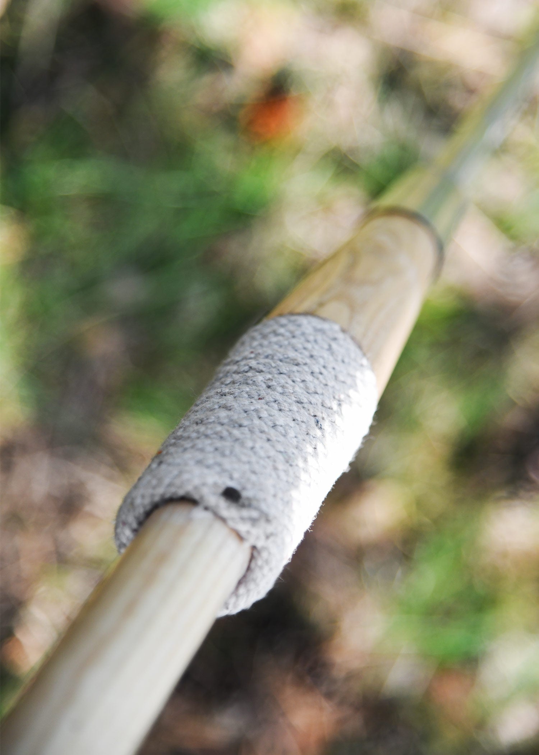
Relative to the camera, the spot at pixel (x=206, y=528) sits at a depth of 158mm.
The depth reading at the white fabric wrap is 175mm.
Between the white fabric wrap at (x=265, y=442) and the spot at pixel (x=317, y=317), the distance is 53mm.
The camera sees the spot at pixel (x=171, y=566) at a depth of 152mm.
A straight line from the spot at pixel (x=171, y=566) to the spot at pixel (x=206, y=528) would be 12mm long.
